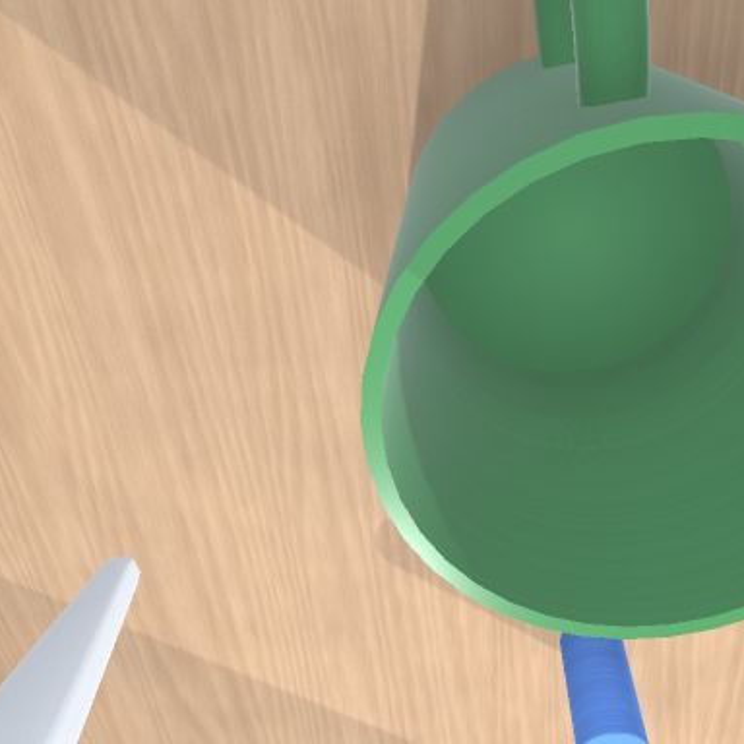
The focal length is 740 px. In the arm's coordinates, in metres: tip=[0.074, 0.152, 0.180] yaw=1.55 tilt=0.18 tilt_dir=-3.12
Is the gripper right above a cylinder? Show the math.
Cylinder: at (601, 692)
Where the gripper would land: (467, 301)
Offset right in the picture ~ 0.039 m
Offset up in the picture ~ -0.123 m
Picture right, in the arm's axes = (cos(yaw), sin(yaw)) = (cos(1.55), sin(1.55)) = (0.021, 1.000)
Picture up, in the arm's axes = (-sin(yaw), cos(yaw)) = (-1.000, 0.021)
Move = offset right * picture right + offset up * picture up = 0.039 * (0.021, 1.000) + (-0.123) * (-1.000, 0.021) = (0.124, 0.036) m
Goal = tip + move = (0.074, 0.152) + (0.124, 0.036) = (0.198, 0.188) m
Length of the move = sqrt(0.124**2 + 0.036**2) = 0.129 m
Lined up (within 0.02 m)? 0.129 >= 0.02, so no
